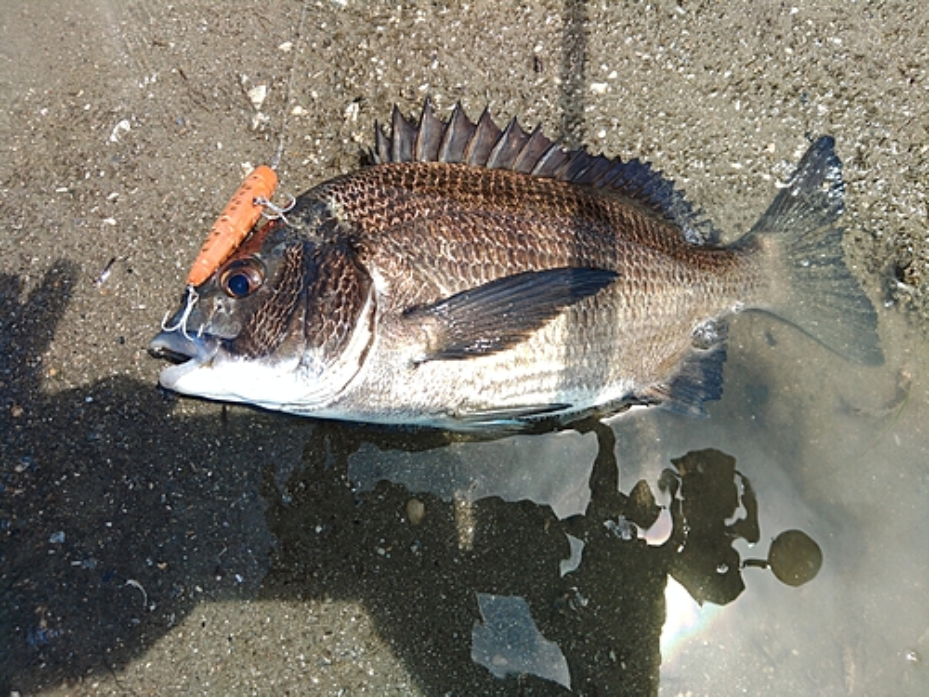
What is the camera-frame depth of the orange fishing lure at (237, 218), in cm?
36.5
